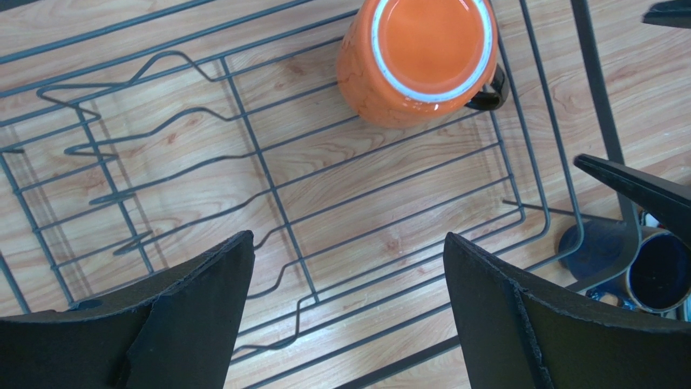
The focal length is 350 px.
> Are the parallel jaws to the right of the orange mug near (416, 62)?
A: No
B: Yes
A: No
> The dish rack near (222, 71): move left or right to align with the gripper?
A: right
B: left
A: right
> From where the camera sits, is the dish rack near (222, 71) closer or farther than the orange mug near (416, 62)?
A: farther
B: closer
A: farther
